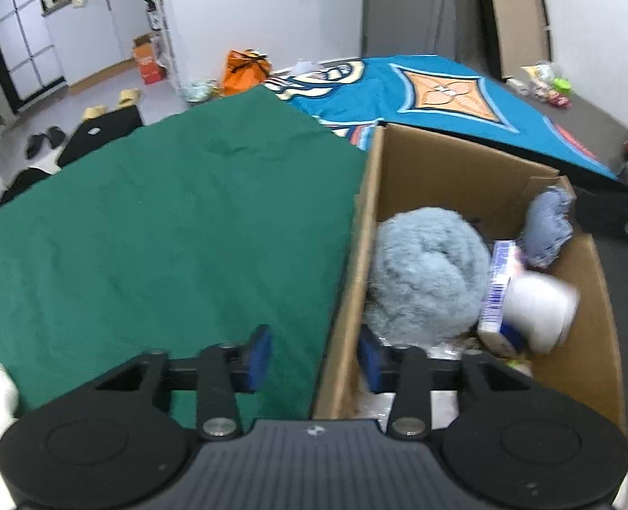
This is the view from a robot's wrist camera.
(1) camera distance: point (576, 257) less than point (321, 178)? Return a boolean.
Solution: True
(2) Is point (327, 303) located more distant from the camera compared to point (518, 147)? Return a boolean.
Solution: False
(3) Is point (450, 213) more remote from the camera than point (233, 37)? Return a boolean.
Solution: False
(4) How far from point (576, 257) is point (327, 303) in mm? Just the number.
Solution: 188
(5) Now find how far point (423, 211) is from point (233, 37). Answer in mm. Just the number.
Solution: 1372
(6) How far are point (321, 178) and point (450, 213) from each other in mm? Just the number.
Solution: 172
